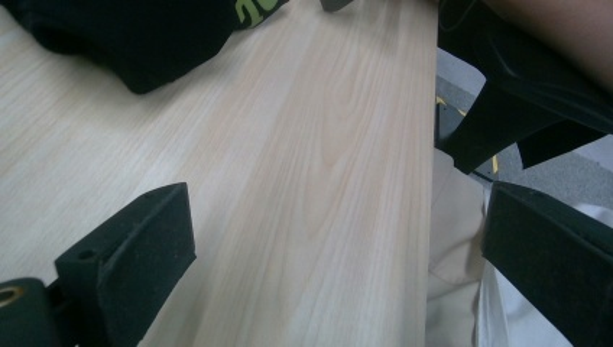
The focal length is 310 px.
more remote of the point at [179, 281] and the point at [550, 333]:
The point at [550, 333]
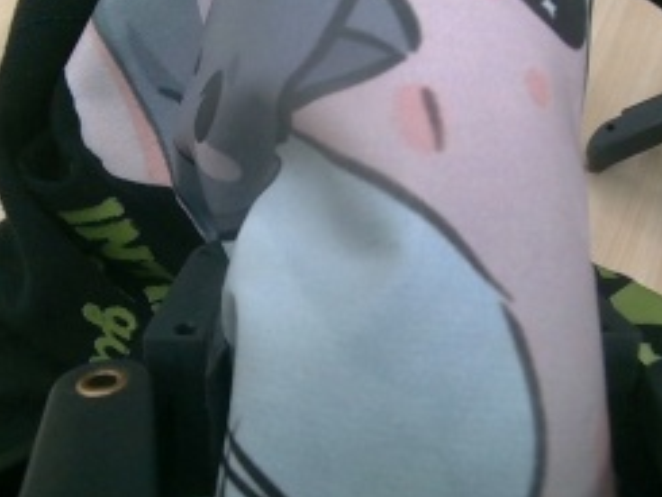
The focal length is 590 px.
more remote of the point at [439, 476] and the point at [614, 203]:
The point at [614, 203]
